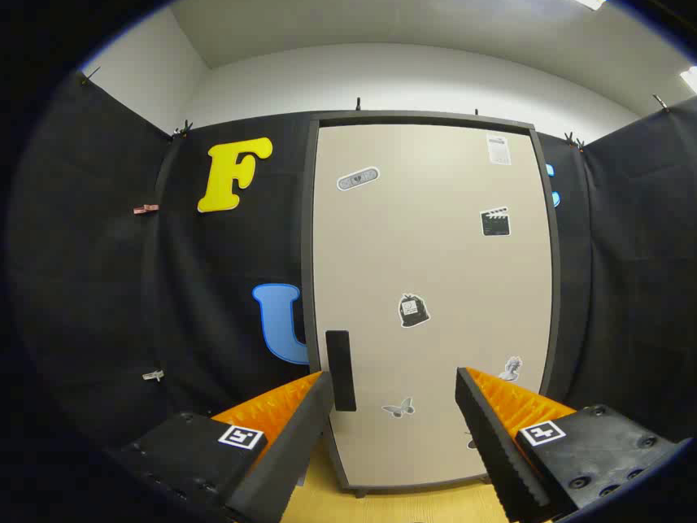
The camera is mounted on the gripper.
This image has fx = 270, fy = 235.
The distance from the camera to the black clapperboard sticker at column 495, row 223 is 327 mm.
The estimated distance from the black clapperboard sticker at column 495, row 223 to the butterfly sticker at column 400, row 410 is 344 mm.
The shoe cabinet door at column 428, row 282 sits 338 mm from the camera.
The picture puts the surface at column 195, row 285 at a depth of 844 mm.
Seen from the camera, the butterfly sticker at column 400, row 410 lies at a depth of 333 mm.
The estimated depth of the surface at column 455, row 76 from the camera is 928 mm.
